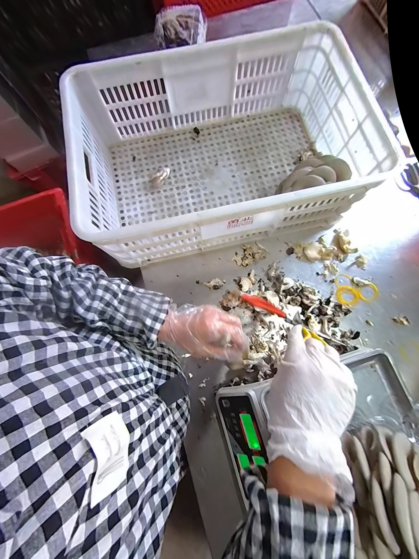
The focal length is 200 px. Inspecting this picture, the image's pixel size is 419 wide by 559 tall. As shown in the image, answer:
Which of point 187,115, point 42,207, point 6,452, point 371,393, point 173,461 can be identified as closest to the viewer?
point 6,452

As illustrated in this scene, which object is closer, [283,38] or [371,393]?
[371,393]

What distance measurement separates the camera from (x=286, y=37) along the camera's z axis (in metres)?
0.435

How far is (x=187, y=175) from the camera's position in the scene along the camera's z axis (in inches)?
21.92

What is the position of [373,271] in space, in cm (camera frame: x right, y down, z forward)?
(40.8, -2.1, 49.4)

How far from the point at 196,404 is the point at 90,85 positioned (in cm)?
74.5

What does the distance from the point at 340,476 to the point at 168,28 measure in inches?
38.53

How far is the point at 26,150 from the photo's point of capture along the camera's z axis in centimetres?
114.9

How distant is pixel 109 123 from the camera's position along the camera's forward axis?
0.530 meters

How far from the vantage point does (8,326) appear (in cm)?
16.1

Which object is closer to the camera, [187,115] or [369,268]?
[369,268]

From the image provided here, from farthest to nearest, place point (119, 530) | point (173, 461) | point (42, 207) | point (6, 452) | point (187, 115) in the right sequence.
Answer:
point (42, 207) → point (187, 115) → point (173, 461) → point (119, 530) → point (6, 452)

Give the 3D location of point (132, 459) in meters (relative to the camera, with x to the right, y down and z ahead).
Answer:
(-0.065, 0.151, 0.167)

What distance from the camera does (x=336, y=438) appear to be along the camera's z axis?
19.1 cm

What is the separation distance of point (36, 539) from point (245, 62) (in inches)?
29.60

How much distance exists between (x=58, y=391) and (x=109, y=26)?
46.30 inches

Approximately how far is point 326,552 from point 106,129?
2.679ft

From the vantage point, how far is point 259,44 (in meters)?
0.437

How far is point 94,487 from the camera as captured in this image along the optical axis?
0.136 m

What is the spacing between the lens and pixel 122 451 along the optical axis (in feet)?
0.513

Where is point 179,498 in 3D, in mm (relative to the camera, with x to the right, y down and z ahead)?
(-86, 622, 564)

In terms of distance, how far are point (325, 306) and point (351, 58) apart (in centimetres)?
51.5

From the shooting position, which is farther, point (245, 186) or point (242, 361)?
point (245, 186)
